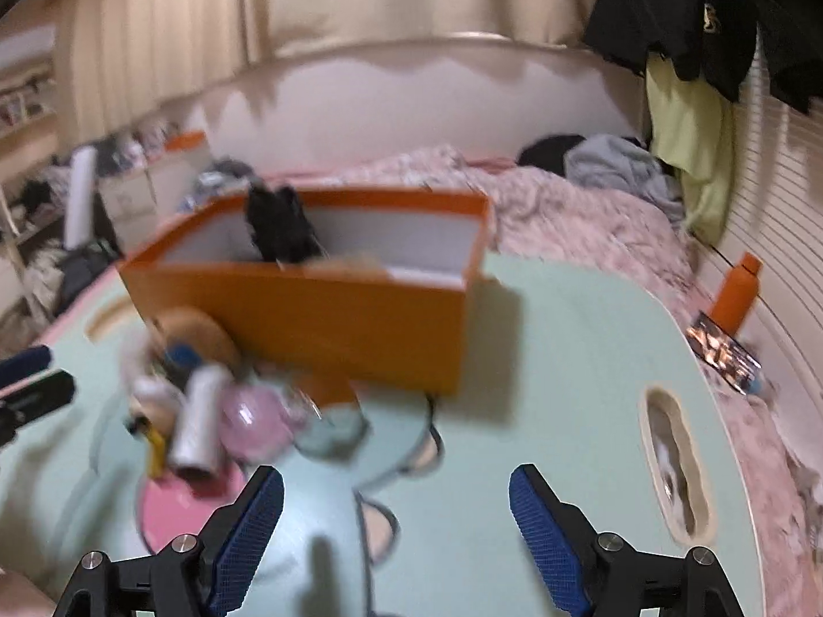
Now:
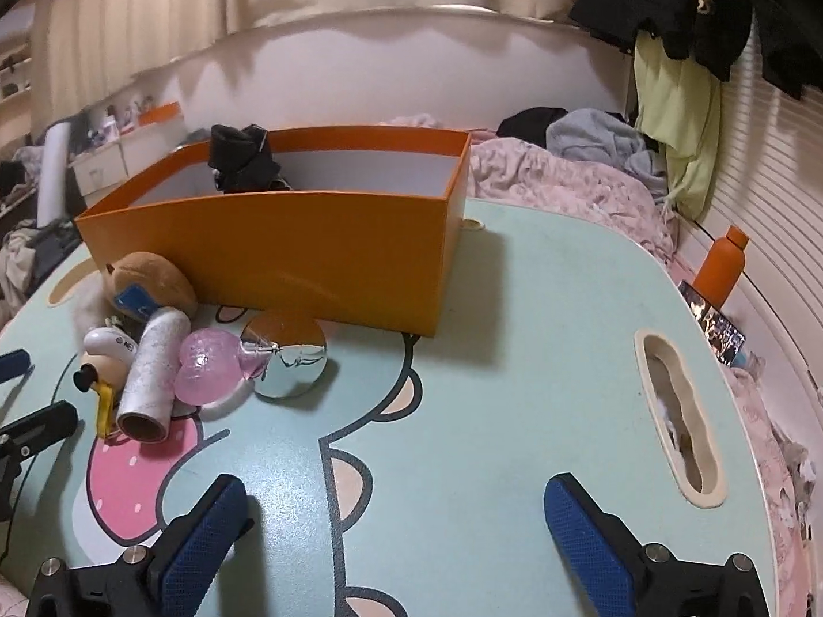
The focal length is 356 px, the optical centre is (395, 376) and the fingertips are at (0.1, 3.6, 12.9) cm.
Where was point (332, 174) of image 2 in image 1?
[361, 233]
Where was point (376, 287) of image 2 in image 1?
[405, 357]
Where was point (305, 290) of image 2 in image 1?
[338, 353]
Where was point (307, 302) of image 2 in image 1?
[340, 364]
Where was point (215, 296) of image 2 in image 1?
[254, 348]
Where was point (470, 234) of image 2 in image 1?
[489, 291]
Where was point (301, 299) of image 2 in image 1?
[334, 360]
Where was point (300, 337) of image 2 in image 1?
[336, 400]
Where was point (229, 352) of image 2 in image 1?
[272, 409]
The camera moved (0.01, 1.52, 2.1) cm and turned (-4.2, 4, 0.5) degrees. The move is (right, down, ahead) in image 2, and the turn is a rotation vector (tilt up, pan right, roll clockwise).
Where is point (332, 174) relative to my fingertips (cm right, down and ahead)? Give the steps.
Match in image 1: (361, 233)
Lens distortion: too large to triangulate
Estimated depth: about 22.8 cm
Right of the camera: about -4.7 cm
Down from the camera: about -14.8 cm
From the fingertips = (right, down, depth) - fingertips = (-4.7, -14.8, 22.8) - (0.1, 3.6, 12.9) = (-4.8, -18.4, 9.9) cm
Would closing now pinch that exact spot? no
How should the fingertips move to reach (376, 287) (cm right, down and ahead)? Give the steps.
Match in image 1: (405, 357)
Lens distortion: small
Without the rotation = (405, 357) rotated by (4.2, -4, -0.5) degrees = (380, 331)
Disparity in y = 331 - 287 = 44 px
Pixels from centre = 331 - 376 = -45 px
Depth = (focal length * move down - pixels from centre * move ahead) / disparity = (356 * 1.52 - (-45) * 2.1) / 44 = (541.12 - (-94.5)) / 44 = 635.62 / 44 = 14.4 cm
Right of the camera = (x - centre x) * depth / focal length = (376 - 395) * 14.4 / 356 = -0.8 cm
Down from the camera = (y - centre y) * depth / focal length = (287 - 376) * 14.4 / 356 = -3.6 cm
From the fingertips = (right, down, depth) - fingertips = (-0.8, -3.6, 14.4) - (0.1, 3.6, 12.9) = (-0.9, -7.2, 1.5) cm
Would closing now pinch that exact spot? no
